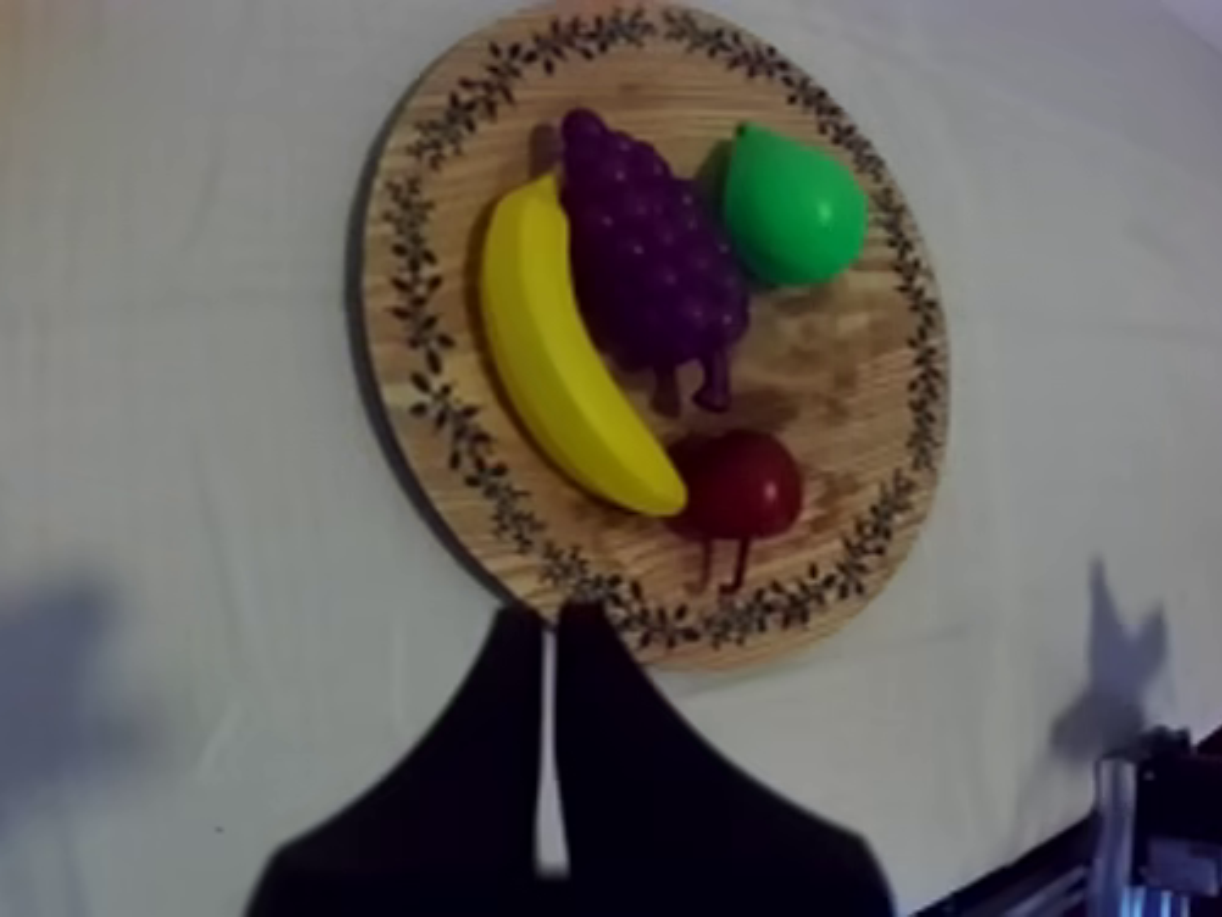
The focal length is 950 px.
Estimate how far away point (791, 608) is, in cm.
43.1
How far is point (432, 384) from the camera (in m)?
0.37
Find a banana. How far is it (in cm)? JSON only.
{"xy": [584, 425], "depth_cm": 37.0}
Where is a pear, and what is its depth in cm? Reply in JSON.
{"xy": [796, 201], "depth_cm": 40.9}
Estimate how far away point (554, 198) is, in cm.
39.4
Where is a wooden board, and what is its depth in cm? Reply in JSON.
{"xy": [840, 354], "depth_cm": 47.7}
